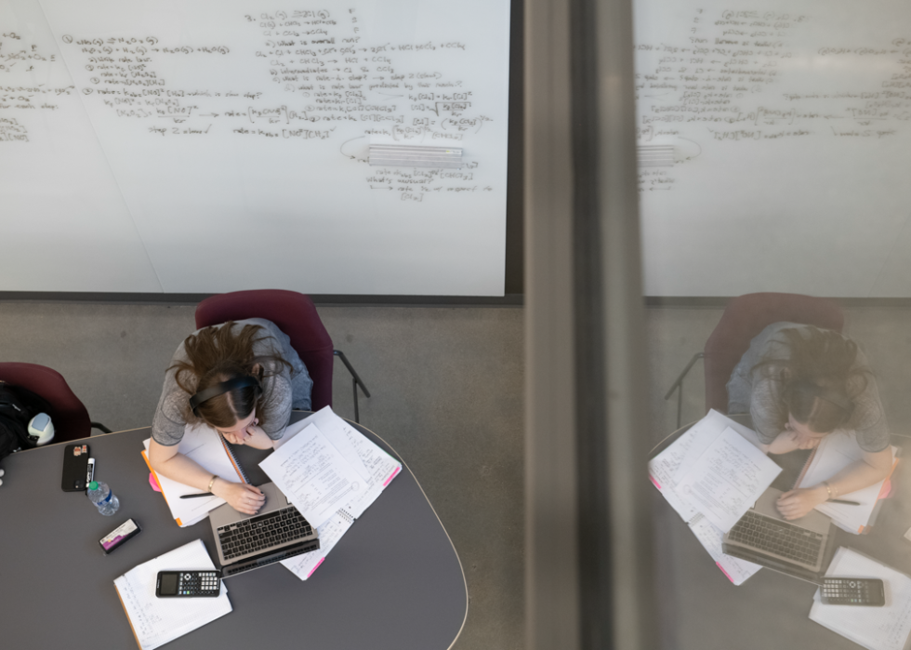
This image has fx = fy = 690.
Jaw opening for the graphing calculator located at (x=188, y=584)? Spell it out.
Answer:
seven centimetres
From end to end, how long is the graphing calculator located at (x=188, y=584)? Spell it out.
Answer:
eighteen centimetres
